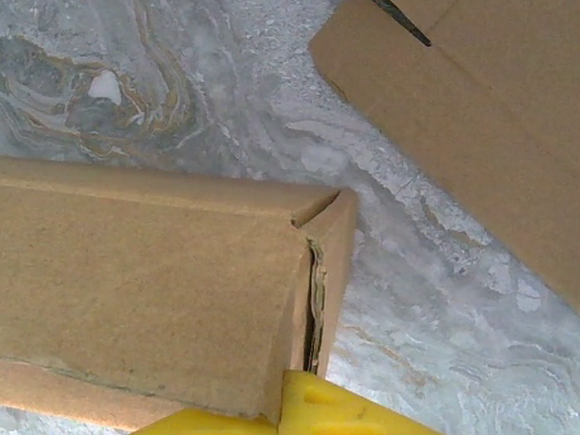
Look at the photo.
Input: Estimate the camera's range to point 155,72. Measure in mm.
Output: It's 275 millimetres away.
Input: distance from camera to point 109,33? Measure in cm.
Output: About 27.8 centimetres from the camera.
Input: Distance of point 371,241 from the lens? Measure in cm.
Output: It's 26.3 centimetres away.
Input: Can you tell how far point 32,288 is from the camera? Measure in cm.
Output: 9.7 centimetres from the camera.
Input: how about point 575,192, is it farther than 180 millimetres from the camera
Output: Yep
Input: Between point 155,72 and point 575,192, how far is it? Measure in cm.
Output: ~22.6 centimetres
